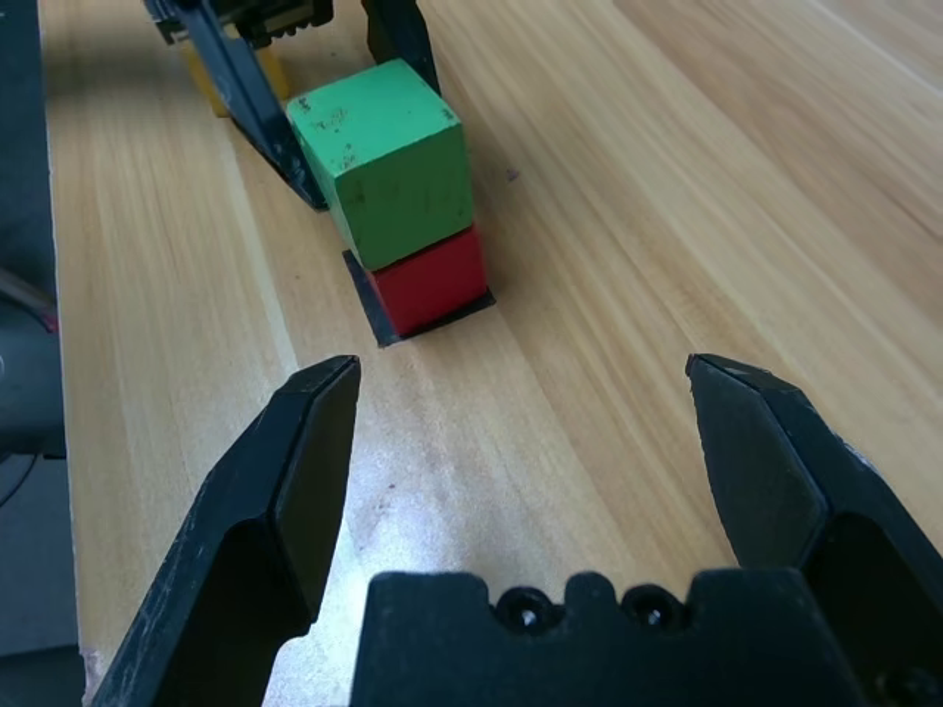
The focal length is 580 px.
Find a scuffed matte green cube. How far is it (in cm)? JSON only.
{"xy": [380, 139], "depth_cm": 15.7}
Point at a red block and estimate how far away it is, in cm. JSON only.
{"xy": [436, 280], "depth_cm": 20.6}
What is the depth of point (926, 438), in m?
0.184
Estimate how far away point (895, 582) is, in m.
0.070
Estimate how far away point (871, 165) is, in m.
0.242
